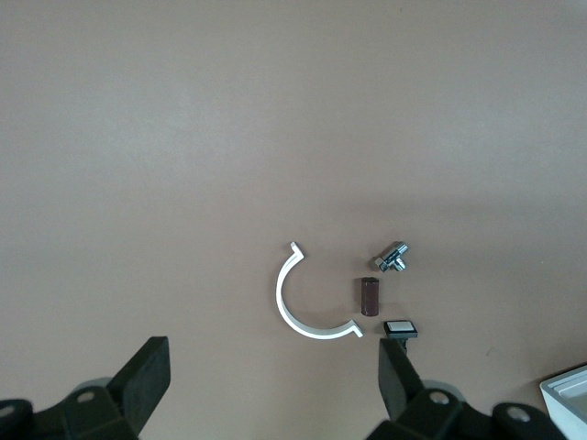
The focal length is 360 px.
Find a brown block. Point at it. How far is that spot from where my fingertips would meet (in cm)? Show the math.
Where the fingertips would meet: pixel (274, 358), depth ≈ 16.4 cm
Brown block: pixel (369, 296), depth ≈ 59.4 cm
Forward = object depth - fingertip depth = 59.4 - 16.4 = 43.0 cm
Right of the fingertips ≈ 13.2 cm
Down from the fingertips ≈ 5.9 cm
Total distance = √(forward² + right² + down²) = √(43.0² + 13.2² + 5.9²) = 45.4 cm
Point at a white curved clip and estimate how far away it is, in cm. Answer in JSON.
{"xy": [283, 307], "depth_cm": 60.3}
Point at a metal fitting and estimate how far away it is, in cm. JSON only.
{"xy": [395, 258], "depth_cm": 59.1}
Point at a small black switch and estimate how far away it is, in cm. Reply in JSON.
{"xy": [400, 328], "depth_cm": 60.4}
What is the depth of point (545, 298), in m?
0.63
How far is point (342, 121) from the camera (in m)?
0.57
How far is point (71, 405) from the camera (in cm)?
10.1
